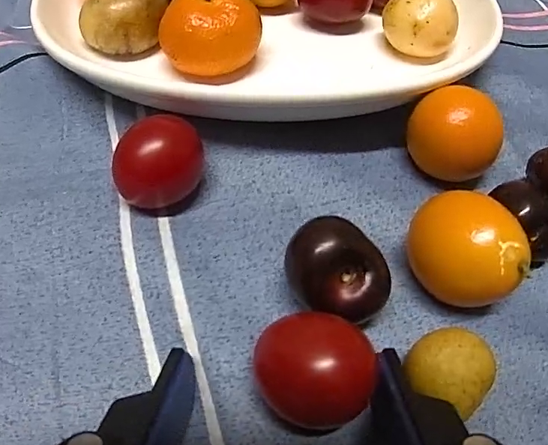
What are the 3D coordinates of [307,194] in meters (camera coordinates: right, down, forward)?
(0.012, -0.010, 0.164)

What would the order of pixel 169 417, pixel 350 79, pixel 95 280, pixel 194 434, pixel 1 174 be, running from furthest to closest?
pixel 350 79, pixel 1 174, pixel 95 280, pixel 194 434, pixel 169 417

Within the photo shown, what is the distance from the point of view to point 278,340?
0.107 meters

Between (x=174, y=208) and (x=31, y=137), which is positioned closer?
(x=174, y=208)

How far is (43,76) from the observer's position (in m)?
0.196

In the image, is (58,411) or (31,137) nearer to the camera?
(58,411)

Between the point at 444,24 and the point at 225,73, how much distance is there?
105 mm

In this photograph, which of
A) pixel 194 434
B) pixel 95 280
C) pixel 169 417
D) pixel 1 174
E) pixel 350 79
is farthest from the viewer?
pixel 350 79

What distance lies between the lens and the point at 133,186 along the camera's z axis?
0.145 meters

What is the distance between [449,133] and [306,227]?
6.7 cm

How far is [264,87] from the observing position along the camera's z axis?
196 millimetres

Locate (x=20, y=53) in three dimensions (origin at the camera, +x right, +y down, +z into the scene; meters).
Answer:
(-0.130, -0.088, 0.201)

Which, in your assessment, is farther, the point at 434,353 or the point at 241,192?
the point at 241,192

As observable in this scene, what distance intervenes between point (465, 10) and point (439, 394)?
0.219m

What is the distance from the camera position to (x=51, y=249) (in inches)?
5.70

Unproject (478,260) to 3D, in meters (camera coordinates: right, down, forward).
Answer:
(0.056, 0.010, 0.118)

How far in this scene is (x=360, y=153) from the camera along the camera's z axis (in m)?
0.177

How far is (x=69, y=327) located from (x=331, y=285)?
0.261 ft

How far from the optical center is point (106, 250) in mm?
145

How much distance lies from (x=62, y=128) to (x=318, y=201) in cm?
11.4

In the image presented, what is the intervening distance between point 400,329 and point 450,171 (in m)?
0.064

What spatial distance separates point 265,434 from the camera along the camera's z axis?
11.3 cm

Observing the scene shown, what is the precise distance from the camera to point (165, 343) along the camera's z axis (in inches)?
5.05
